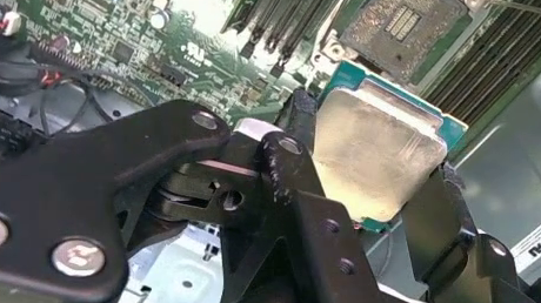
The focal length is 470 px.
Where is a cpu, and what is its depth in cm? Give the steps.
Location: (378, 149)
Opposite edges: (315, 117), (424, 180)
Size in the image = sqrt((424 - 315)^2 + (180 - 117)^2) = 126 px
Actual size: about 4.1 cm
Distance = focal length * actual size / size in the image = 470 * 4.1 / 126 = 15.3 cm
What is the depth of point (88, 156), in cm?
7.7
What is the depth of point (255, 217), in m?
0.108
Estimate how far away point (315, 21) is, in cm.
27.4
